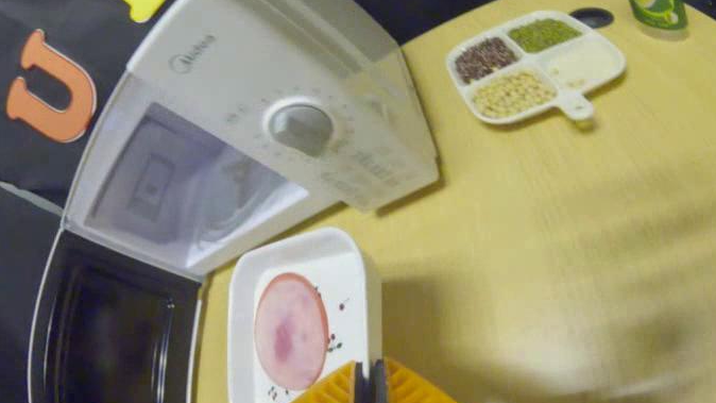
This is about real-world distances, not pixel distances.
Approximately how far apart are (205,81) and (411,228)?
203 mm

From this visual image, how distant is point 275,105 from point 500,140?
0.606ft

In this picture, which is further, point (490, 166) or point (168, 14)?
point (490, 166)

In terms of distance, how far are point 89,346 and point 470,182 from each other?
0.48m

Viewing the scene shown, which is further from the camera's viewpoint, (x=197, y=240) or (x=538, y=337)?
(x=197, y=240)

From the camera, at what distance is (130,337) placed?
343 mm

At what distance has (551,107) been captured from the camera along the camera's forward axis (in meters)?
0.25

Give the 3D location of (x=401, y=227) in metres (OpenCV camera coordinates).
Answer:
(0.037, 0.025, 0.295)

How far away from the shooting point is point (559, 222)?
0.665ft

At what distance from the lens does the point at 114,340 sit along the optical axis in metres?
0.32

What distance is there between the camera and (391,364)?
12.7 cm

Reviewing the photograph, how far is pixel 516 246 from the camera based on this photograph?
216 mm

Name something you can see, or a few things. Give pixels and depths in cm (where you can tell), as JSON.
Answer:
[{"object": "white plate", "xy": [356, 265]}, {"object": "table", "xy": [631, 265], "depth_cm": 15.4}]

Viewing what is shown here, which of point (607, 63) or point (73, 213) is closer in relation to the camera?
point (607, 63)

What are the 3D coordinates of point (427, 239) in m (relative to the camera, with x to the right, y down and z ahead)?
(0.056, 0.034, 0.269)

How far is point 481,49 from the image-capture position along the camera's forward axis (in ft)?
1.09

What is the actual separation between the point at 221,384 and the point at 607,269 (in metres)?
0.42

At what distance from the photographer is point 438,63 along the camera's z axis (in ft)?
1.27
